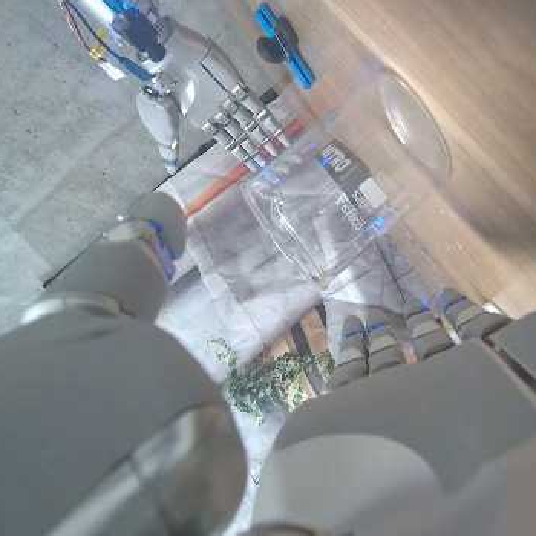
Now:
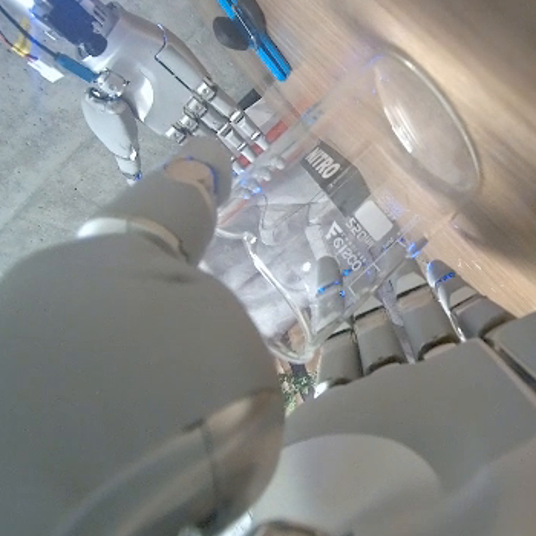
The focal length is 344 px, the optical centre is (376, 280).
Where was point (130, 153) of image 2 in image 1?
[172, 143]
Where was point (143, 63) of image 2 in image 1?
[189, 67]
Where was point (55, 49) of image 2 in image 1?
[121, 54]
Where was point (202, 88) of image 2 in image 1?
[236, 89]
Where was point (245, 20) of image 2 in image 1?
[281, 39]
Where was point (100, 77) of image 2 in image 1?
[154, 77]
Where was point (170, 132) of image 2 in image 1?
[206, 126]
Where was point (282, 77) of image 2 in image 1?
[307, 85]
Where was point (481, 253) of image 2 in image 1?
[459, 231]
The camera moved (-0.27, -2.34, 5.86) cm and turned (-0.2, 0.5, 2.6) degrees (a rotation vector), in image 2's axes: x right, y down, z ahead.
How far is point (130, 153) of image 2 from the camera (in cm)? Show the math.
In image 1: (172, 143)
Lens distortion: small, but non-square pixels can throw off triangulation
Depth by eye ≈ 38.0 cm
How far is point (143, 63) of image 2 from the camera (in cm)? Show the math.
In image 1: (189, 67)
Lens distortion: small, but non-square pixels can throw off triangulation
Depth by eye ≈ 33.4 cm
